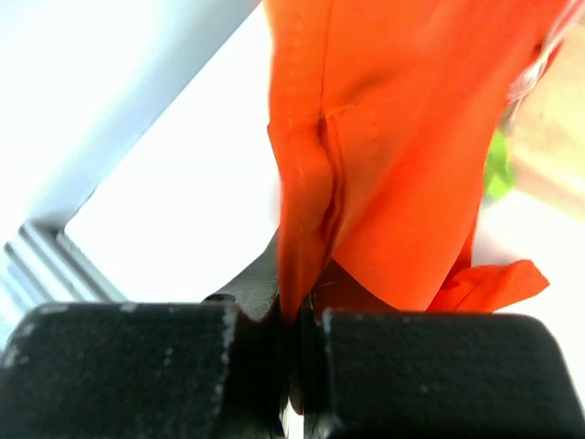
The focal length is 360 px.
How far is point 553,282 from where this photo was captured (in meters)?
0.354

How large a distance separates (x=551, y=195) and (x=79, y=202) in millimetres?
598

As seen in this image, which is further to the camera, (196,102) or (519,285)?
(196,102)

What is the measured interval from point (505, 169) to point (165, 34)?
45.1 cm

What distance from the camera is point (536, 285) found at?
34.6cm

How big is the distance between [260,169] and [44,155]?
27.1 cm

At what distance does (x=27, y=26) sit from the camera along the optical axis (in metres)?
0.357

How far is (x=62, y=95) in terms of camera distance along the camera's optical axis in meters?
0.413

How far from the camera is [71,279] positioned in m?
0.463

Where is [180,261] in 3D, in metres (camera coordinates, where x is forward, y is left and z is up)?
(0.447, 0.158, -0.069)

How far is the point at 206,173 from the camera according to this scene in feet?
1.606

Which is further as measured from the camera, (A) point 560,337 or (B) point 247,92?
(B) point 247,92

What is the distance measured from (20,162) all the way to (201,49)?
0.287 m

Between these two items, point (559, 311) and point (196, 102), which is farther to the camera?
point (196, 102)

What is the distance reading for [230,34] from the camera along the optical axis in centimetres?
55.5

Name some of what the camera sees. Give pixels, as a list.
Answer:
- orange-red shorts (393, 137)

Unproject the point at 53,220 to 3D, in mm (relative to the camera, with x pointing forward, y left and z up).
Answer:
(490, 358, -21)

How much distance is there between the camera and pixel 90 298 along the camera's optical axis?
1.472ft
